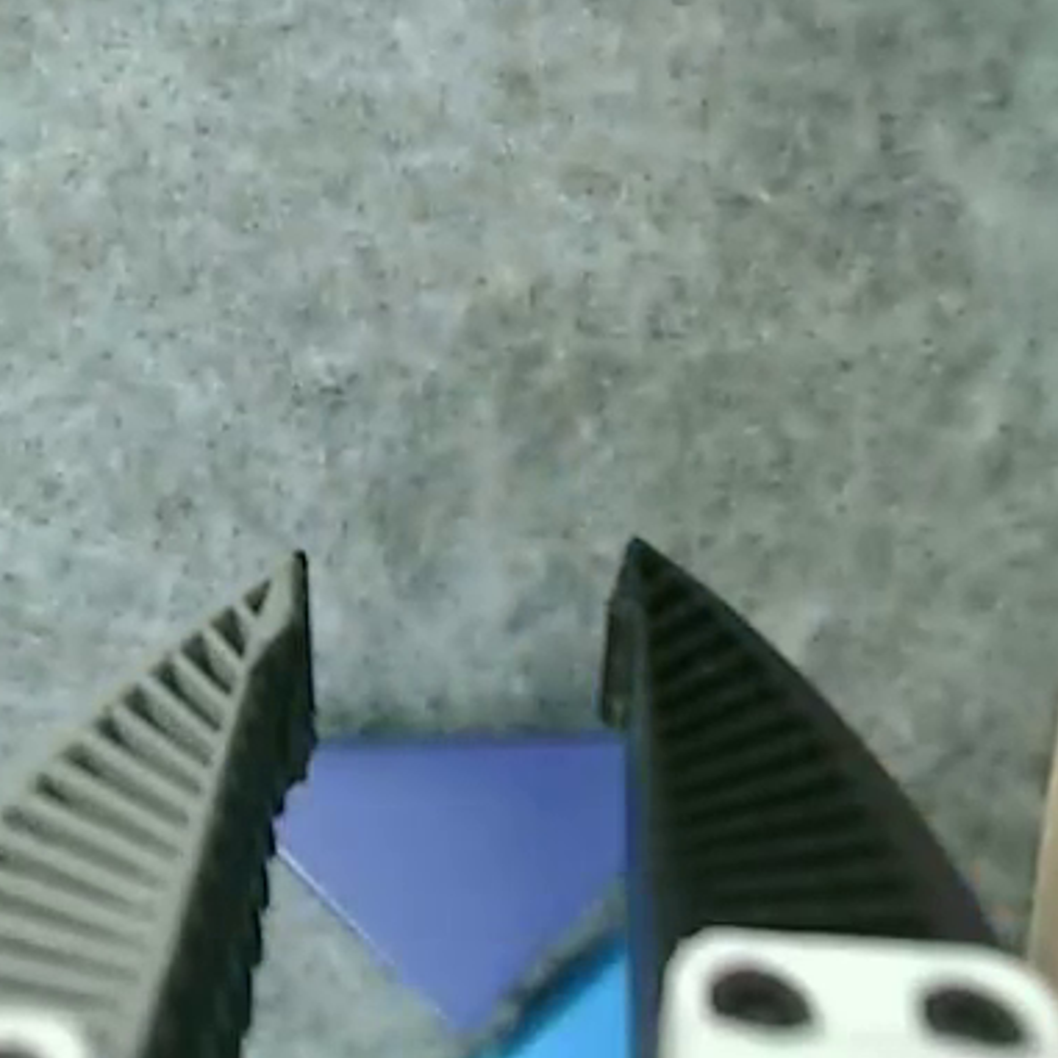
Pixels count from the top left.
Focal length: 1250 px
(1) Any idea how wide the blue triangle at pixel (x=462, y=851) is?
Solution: 3.0cm.
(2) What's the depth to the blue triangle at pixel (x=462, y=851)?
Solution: 14.5cm.
